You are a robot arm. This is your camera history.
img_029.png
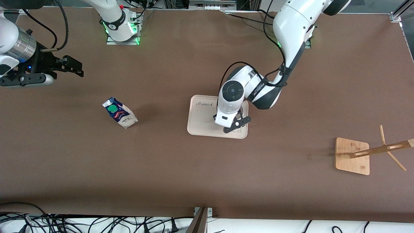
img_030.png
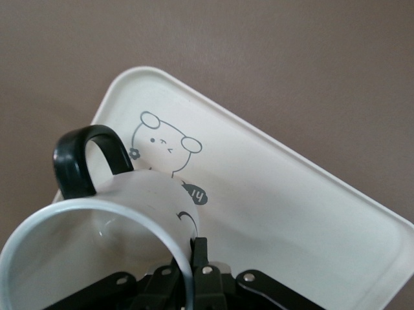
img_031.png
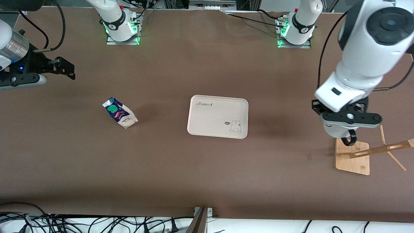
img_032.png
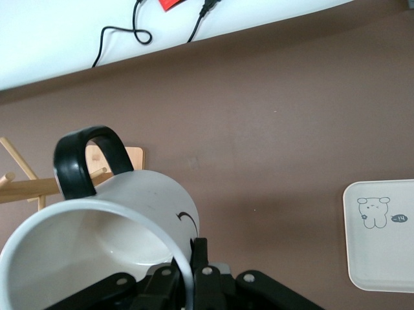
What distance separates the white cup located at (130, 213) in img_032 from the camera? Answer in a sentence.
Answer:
The distance from the camera to the white cup located at (130, 213) in img_032 is 12 centimetres.
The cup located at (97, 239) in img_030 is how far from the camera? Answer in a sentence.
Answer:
Measured from the camera, the cup located at (97, 239) in img_030 is 20 centimetres away.
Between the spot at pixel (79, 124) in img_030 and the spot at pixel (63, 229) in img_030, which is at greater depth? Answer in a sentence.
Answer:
Comparing the spot at pixel (79, 124) in img_030 with the spot at pixel (63, 229) in img_030, the object at greater depth is the spot at pixel (79, 124) in img_030.
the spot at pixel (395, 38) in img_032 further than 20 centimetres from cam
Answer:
yes
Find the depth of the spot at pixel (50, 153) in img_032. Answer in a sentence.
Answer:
The estimated depth of the spot at pixel (50, 153) in img_032 from the camera is 68 centimetres.
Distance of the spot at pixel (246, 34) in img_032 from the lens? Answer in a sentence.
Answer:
From the look of it, the spot at pixel (246, 34) in img_032 is 56 centimetres from the camera.
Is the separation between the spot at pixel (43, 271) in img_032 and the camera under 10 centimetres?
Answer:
no
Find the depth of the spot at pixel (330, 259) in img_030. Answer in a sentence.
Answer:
The spot at pixel (330, 259) in img_030 is at a depth of 23 centimetres.
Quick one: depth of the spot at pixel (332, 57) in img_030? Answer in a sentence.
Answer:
From the look of it, the spot at pixel (332, 57) in img_030 is 20 centimetres from the camera.
